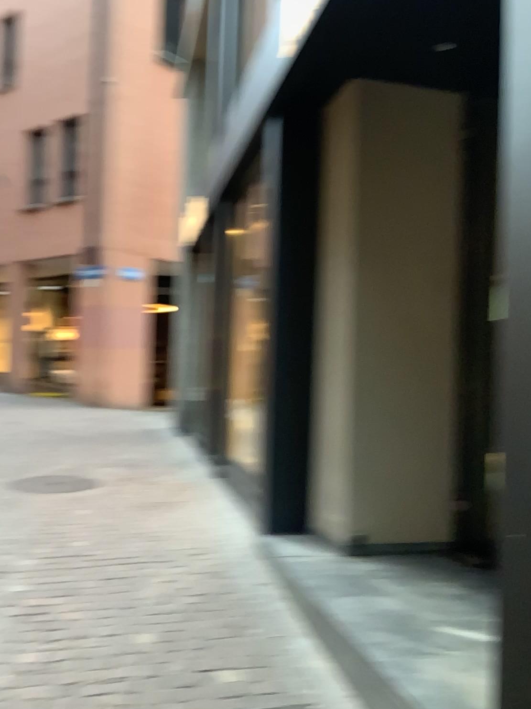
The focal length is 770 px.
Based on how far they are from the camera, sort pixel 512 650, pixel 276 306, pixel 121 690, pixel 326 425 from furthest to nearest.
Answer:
1. pixel 276 306
2. pixel 326 425
3. pixel 121 690
4. pixel 512 650

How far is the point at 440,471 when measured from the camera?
4.28m

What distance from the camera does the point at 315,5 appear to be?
11.3ft

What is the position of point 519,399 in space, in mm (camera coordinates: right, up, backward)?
(555, -98, -1669)

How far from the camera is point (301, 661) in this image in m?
3.02

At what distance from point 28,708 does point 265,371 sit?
99.1 inches

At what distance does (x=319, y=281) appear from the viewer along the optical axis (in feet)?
15.3

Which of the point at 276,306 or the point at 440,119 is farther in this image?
the point at 276,306

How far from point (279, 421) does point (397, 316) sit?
0.97m

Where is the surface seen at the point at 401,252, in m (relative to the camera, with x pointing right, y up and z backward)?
(0.76, 0.57, -4.29)

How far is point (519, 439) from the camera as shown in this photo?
1.66 m

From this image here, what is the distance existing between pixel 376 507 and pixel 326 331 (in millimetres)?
1002

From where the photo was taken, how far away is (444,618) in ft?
9.65

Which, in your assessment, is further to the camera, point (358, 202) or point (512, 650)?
point (358, 202)

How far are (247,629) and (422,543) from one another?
1.30 m

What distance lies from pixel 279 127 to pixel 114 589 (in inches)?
109

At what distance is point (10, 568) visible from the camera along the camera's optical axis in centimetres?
407

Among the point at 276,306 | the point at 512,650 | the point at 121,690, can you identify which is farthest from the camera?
the point at 276,306

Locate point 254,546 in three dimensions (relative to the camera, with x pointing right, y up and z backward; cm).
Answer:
(-6, -114, -457)

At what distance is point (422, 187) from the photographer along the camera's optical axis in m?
4.33

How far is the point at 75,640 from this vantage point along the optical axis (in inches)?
125

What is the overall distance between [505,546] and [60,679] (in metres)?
1.85
